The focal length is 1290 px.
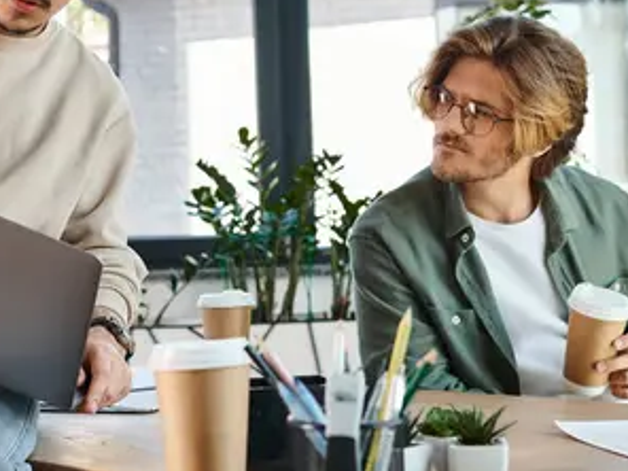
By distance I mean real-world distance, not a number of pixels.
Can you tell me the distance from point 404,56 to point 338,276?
91 centimetres

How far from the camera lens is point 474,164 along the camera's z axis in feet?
7.00

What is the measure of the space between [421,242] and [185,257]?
7.25 ft

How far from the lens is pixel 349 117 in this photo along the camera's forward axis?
4423mm

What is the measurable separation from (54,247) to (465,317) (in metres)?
0.93

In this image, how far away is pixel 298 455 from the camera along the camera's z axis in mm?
899

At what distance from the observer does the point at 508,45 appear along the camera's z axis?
2.22 metres

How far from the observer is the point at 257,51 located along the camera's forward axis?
4.35 m

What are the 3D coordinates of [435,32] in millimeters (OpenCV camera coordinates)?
(423, -705, 4509)

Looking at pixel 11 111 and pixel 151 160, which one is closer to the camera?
pixel 11 111

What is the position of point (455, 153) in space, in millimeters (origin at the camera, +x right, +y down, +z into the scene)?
(231, -134, 2138)

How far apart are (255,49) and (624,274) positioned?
236cm

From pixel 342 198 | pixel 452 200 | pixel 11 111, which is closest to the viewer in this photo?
pixel 11 111

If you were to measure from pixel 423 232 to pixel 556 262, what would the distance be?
23 cm

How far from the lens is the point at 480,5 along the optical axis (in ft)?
14.8

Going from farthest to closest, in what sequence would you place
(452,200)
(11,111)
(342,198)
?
(342,198) > (452,200) > (11,111)

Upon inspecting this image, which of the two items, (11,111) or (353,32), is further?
(353,32)

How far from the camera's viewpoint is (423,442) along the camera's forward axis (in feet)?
3.62

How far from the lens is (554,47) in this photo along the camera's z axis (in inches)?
87.9

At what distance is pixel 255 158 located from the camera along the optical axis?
421 cm

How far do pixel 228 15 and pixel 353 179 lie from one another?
71 cm

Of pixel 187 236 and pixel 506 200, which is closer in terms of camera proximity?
pixel 506 200

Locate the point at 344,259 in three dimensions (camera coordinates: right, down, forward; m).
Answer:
(0.10, 0.08, 4.05)
